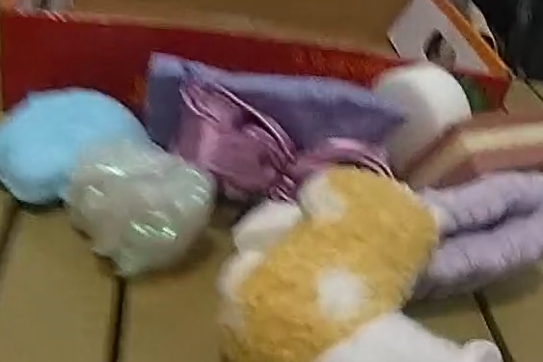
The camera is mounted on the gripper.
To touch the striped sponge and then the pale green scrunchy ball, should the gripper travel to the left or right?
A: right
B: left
B
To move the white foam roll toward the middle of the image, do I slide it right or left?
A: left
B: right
A
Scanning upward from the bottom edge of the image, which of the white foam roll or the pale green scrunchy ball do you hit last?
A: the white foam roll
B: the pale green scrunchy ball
A
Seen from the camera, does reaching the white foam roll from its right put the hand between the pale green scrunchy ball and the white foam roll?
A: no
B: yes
A
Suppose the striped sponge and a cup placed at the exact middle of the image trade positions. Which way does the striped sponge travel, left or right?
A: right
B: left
B
